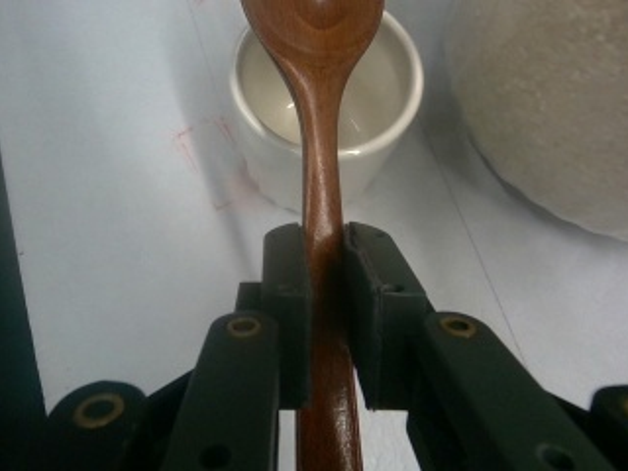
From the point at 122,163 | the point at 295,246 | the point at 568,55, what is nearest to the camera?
the point at 295,246

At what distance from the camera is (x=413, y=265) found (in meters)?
0.197

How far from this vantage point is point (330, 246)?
0.094 meters

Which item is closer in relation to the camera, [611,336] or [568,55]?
[568,55]

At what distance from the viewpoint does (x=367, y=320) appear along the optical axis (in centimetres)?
7.8

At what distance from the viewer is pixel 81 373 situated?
0.174 metres

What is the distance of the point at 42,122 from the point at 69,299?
0.088 metres

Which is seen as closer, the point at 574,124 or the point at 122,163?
the point at 574,124

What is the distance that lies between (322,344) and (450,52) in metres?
0.164

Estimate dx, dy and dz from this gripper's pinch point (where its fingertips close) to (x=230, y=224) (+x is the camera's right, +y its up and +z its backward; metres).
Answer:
(-0.040, 0.011, -0.081)

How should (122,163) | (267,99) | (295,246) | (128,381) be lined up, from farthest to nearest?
(122,163) → (128,381) → (267,99) → (295,246)

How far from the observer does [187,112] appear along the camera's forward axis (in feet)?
0.672

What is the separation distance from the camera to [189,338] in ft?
0.594

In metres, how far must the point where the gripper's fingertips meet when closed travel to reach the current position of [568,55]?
0.094

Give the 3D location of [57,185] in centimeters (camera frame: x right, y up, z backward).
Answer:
(-12.0, 2.3, -19.1)

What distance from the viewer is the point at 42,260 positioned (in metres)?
0.183

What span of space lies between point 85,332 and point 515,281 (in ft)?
0.630

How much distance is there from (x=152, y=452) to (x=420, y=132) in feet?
0.623

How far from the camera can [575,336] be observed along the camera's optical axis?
0.643ft

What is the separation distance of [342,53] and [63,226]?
0.156m

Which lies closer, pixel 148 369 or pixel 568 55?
pixel 568 55

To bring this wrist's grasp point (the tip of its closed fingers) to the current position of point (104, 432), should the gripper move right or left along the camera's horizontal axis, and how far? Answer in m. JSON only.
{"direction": "left", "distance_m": 0.027}

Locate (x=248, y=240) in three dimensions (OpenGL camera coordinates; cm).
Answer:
(-3.0, -0.2, -19.3)

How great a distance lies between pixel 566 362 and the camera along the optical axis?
0.193m

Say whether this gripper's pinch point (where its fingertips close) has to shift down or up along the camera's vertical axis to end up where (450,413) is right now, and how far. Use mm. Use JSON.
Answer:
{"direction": "down", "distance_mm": 18}

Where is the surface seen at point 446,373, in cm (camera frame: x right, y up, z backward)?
(1.9, -2.0, -6.2)

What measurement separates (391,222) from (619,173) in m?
0.086
